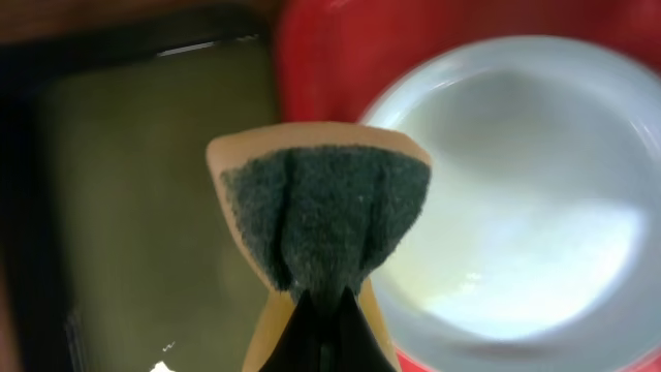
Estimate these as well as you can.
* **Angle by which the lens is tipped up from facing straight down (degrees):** 9
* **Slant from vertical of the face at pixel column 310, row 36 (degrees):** 76
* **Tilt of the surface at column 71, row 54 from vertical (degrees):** 13
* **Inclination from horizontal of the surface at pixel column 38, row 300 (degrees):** 79
